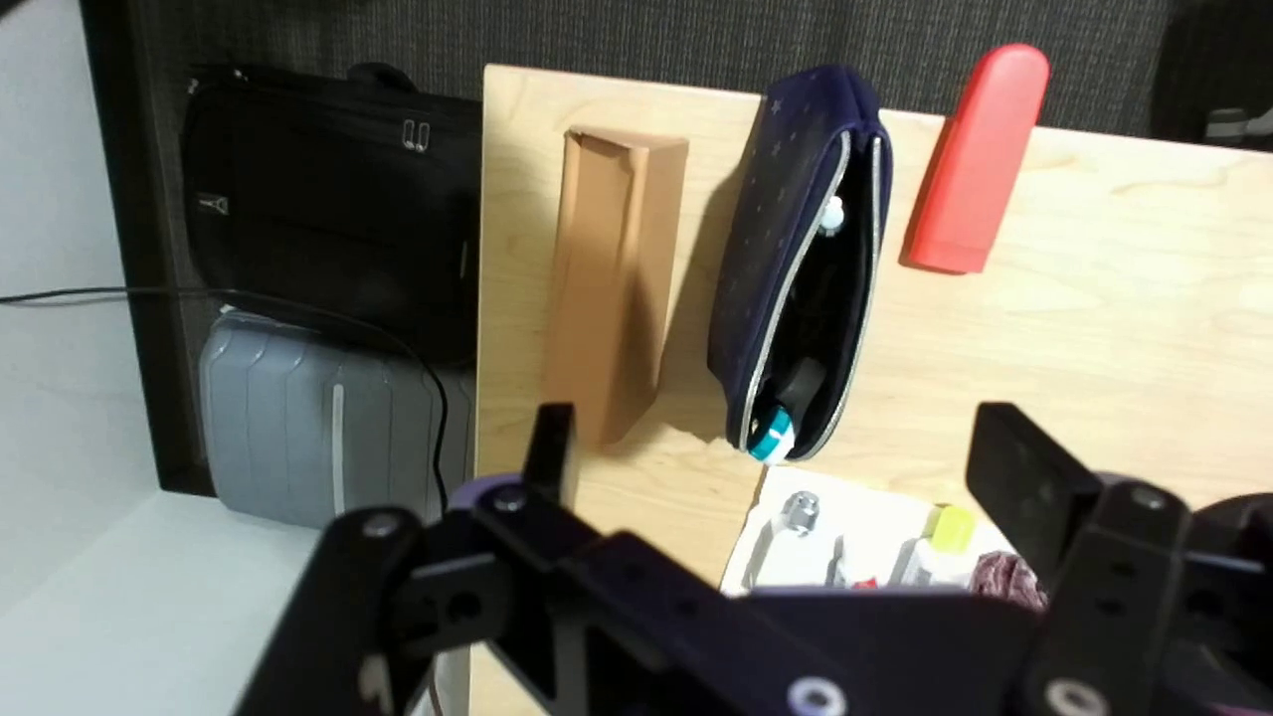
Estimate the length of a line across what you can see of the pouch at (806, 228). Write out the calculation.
Actual size ≈ 18.0 cm
Edge pixels: (765, 433), (840, 65)
Size in pixels = √((840 − 765)² + (433 − 65)²) = 376 px
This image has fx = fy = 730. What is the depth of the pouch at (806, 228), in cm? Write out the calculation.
Distance from the camera = focal length × actual size ÷ size in pixels = 730 × 18.0 ÷ 376 = 34.9 cm
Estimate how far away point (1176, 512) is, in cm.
11.2
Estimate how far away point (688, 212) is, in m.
0.417
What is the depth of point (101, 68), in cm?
108.6
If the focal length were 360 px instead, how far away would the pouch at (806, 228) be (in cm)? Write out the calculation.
Distance from the camera = focal length × actual size ÷ size in pixels = 360 × 18.0 ÷ 376 = 17.2 cm
